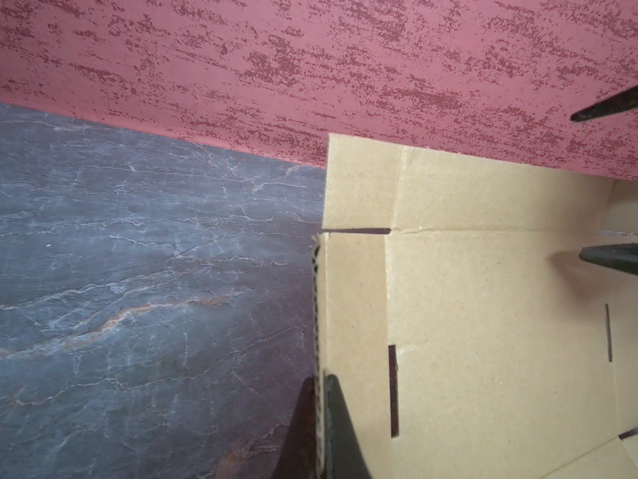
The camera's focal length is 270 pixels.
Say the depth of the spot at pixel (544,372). 0.170 metres
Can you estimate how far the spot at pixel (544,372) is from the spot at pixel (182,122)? 0.476 metres
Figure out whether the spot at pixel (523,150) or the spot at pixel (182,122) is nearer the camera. the spot at pixel (182,122)
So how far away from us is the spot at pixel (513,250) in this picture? 0.161 metres
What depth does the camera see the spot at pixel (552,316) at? 0.175 metres
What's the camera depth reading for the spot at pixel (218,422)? 0.155 metres
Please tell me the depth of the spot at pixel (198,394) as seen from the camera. 0.162 metres
